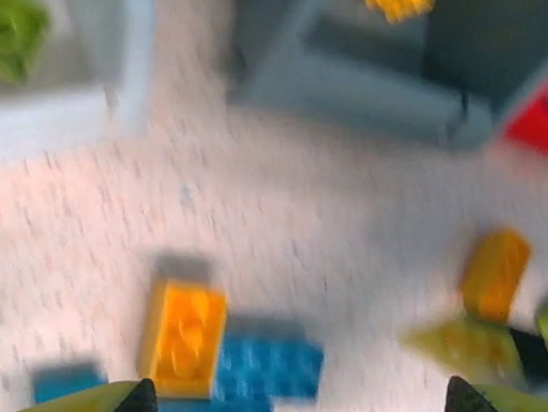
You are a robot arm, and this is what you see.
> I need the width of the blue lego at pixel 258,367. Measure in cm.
3.0
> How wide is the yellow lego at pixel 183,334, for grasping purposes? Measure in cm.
3.6
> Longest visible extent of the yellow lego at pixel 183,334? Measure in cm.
5.3
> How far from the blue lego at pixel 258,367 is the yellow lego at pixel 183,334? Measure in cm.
4.6
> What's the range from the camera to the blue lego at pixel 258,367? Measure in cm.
28.8
